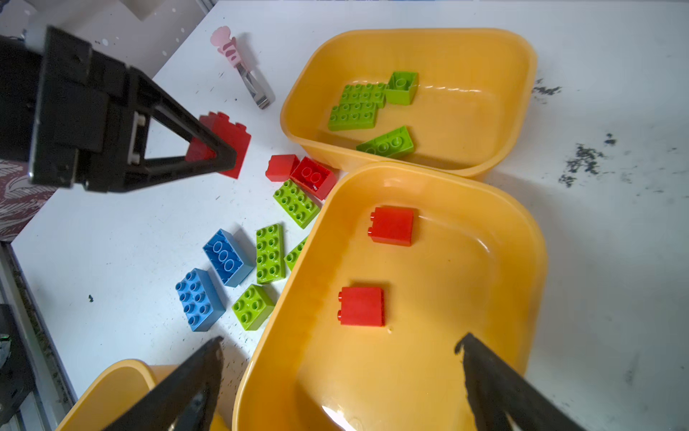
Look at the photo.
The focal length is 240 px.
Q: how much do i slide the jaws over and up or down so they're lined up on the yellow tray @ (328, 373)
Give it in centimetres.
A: 1.2 centimetres to the left / 13.9 centimetres down
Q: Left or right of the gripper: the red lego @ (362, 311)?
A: right
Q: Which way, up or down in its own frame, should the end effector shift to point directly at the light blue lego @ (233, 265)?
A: down
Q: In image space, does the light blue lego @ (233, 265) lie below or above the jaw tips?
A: above
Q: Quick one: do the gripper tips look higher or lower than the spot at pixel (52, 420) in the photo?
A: higher
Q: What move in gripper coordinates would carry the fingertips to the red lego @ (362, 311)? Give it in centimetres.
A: 1.9 centimetres to the right / 8.8 centimetres down / 9.7 centimetres forward
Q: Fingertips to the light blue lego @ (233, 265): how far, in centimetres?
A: 22.5 centimetres
